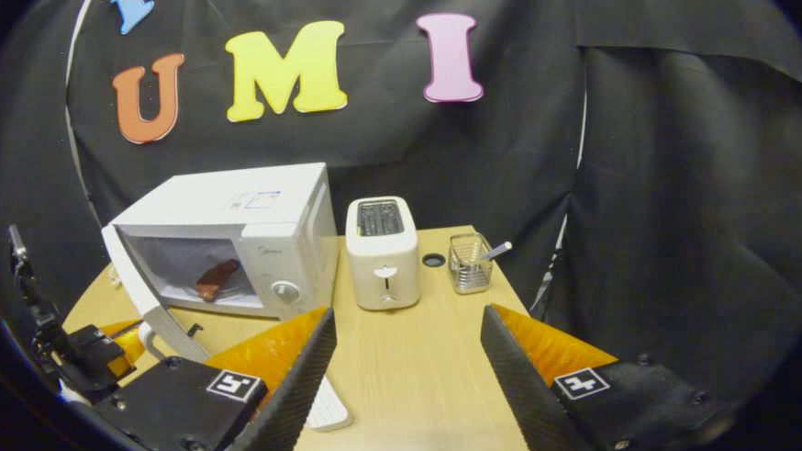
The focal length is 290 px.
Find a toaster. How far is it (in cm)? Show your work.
Position in the image: (381, 250)
Edge pixels: (348, 255), (417, 251)
Apparent span = sqrt((417 - 348)^2 + (255 - 251)^2) = 69 px
Real span ≈ 11.9 cm
Depth = focal length * real span / apparent span = 290 * 11.9 / 69 = 50.0 cm
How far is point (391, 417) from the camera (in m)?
0.309
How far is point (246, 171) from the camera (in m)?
0.612
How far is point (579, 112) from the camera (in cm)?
80.4
